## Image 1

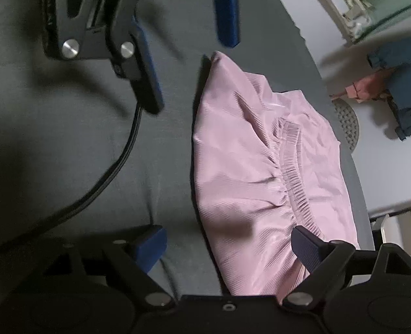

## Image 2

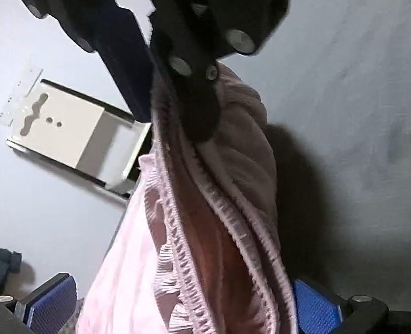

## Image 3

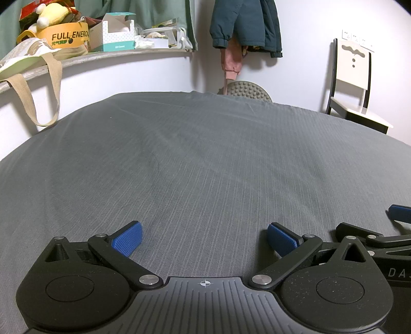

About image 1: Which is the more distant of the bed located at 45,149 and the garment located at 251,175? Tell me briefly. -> The garment is the farther one.
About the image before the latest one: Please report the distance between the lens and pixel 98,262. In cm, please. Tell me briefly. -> 162.3 cm from the camera.
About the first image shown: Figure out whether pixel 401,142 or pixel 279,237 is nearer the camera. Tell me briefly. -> That would be pixel 279,237.
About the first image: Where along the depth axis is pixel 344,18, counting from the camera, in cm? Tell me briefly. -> 89.2 cm from the camera.
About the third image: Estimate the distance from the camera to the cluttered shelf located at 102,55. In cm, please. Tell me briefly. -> Estimated at 41.7 cm.
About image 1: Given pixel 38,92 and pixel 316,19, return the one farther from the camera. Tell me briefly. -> The more distant is pixel 316,19.
